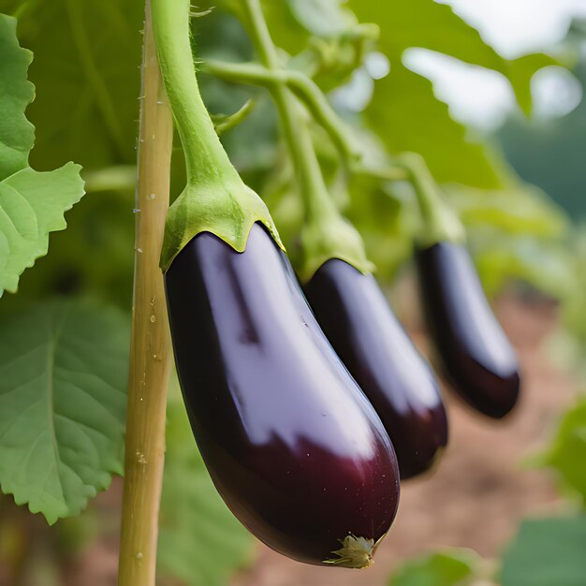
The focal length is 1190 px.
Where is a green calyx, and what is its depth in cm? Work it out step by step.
Position in the image: (214, 217)
Endpoints: (165, 228), (266, 206)
Size in pixels = sqrt((266 - 165)^2 + (228 - 206)^2) = 103 px
Real size ≈ 5.1 cm
Distance = focal length * real size / size in pixels = 1190 * 5.1 / 103 = 58.9 cm
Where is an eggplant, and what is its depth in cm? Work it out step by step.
Position in the image: (277, 405)
Endpoints: (196, 237), (356, 565)
Size in pixels = sqrt((356 - 196)^2 + (565 - 237)^2) = 365 px
Real size ≈ 17.3 cm
Distance = focal length * real size / size in pixels = 1190 * 17.3 / 365 = 56.4 cm
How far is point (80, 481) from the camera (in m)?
0.649
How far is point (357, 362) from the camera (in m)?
0.667
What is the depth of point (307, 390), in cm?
56.0
